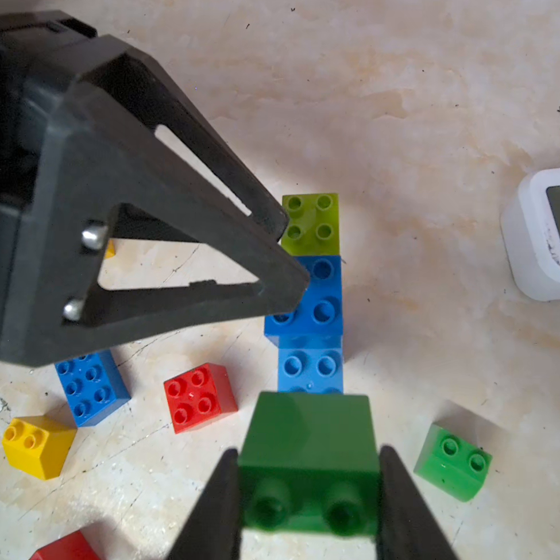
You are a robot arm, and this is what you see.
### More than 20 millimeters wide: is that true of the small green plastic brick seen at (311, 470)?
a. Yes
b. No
a.

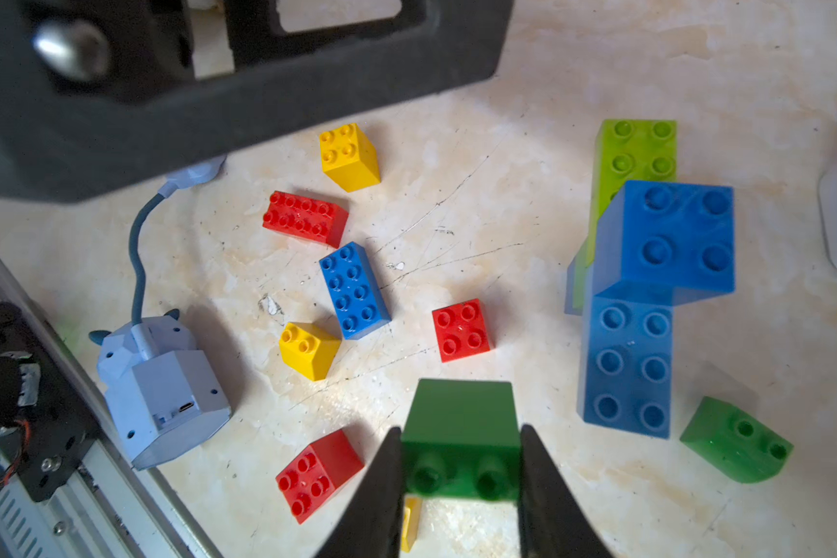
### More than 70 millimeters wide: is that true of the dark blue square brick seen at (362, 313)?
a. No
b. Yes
a.

